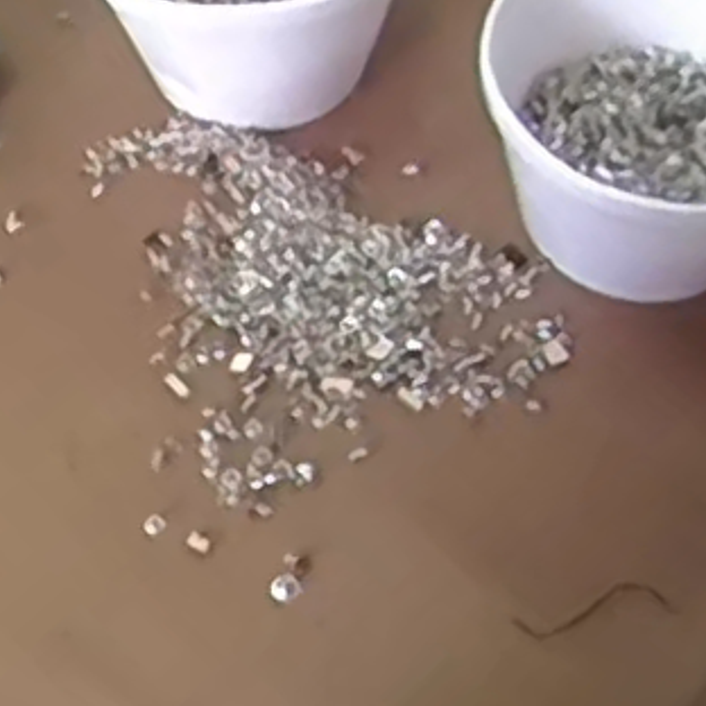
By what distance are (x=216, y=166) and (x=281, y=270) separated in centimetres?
5.8

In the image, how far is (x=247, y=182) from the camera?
0.497 meters

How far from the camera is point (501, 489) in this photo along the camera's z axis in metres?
0.435

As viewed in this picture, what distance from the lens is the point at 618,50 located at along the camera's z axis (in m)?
0.493

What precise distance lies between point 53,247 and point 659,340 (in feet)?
0.743

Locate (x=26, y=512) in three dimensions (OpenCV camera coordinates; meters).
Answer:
(-0.106, 0.052, 0.428)

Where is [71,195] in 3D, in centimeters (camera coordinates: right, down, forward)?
(-10.8, -6.0, 49.9)

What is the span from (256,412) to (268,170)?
0.103 meters

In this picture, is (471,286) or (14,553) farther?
(471,286)

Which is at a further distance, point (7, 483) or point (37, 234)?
point (37, 234)

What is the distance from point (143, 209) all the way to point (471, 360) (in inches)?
5.46

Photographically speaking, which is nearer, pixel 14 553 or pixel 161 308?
pixel 14 553

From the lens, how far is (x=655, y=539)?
16.92 inches

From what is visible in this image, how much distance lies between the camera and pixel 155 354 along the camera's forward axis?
1.514 feet

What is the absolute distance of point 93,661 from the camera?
0.401m

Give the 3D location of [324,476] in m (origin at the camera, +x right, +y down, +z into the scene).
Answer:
(-0.009, 0.041, 0.436)

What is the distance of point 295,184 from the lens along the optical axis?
0.496m

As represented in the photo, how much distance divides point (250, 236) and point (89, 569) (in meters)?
0.136

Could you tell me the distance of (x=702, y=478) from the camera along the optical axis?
44.7 cm

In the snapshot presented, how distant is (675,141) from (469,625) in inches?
7.66

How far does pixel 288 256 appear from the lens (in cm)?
47.6
